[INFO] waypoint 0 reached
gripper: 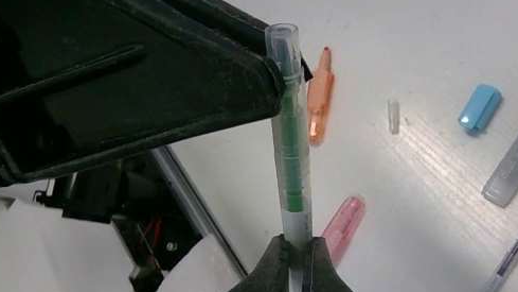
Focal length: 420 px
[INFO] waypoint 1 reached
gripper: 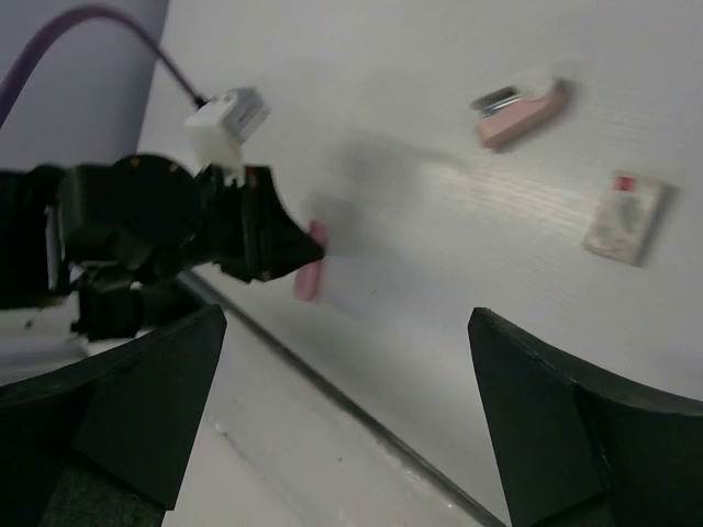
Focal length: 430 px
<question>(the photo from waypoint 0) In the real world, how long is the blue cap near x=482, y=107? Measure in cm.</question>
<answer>4.7</answer>
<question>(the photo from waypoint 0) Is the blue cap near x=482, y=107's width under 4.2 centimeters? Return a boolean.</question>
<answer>True</answer>
